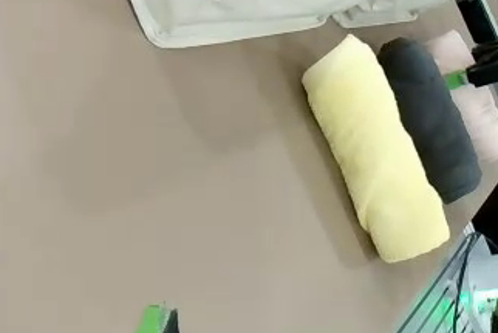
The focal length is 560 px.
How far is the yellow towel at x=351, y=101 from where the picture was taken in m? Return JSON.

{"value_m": 0.529}

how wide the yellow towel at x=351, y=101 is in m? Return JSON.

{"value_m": 0.072}

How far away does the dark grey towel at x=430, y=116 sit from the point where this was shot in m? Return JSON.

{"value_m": 0.663}

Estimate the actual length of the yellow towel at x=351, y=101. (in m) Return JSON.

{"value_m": 0.210}

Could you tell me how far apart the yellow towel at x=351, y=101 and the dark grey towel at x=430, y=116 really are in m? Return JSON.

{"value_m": 0.167}

